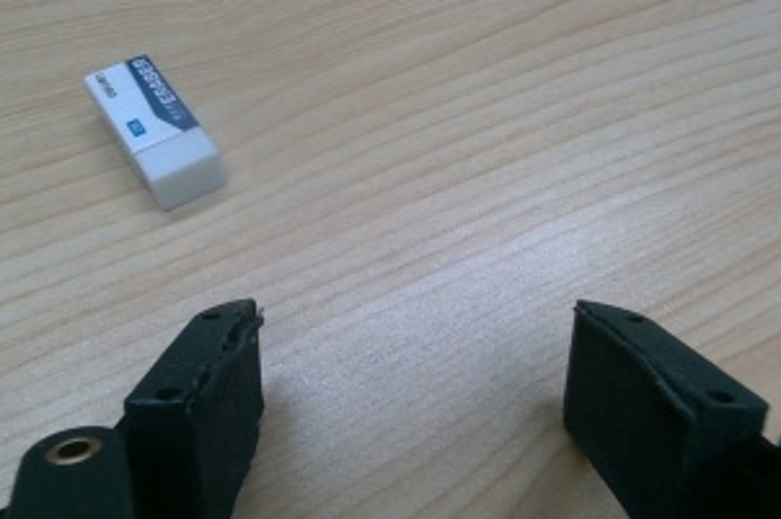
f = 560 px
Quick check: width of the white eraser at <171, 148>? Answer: About 18 mm across.
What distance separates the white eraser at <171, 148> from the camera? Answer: 127 mm.
